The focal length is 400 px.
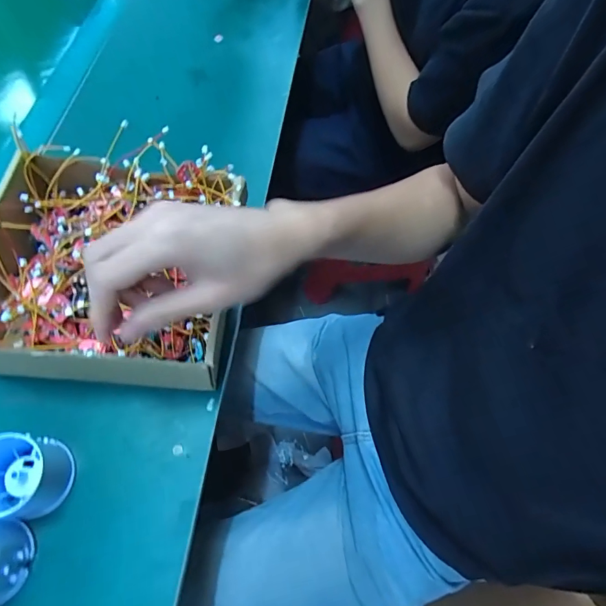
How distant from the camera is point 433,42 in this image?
52.4cm

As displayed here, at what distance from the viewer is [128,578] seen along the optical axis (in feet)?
0.920

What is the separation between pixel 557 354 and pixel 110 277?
267 mm

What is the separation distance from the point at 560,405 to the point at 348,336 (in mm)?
303

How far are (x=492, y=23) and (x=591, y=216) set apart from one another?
0.326 m

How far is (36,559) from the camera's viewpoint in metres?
0.271

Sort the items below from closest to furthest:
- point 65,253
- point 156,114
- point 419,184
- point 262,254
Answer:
point 262,254, point 65,253, point 419,184, point 156,114

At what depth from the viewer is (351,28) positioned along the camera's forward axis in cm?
115.3

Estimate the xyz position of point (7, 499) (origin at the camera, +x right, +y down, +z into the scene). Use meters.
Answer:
(-0.214, 0.142, 0.277)

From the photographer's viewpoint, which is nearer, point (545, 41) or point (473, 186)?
point (545, 41)

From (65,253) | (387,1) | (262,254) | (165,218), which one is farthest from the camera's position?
(387,1)

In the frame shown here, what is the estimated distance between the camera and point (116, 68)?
0.460 meters

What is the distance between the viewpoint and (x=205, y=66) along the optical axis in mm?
516

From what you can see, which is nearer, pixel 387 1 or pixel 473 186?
pixel 473 186

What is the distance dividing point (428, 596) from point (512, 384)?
0.948ft

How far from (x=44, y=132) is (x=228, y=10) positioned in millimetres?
324

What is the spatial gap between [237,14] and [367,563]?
725mm

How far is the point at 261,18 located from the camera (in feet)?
1.909

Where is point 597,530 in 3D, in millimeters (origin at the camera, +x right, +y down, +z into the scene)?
(184, 144, 264)

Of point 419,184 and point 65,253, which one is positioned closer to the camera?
point 65,253

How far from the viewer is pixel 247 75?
0.523 meters

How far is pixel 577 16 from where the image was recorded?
0.231 metres

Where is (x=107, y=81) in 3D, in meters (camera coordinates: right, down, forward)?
(-0.228, -0.256, 0.456)
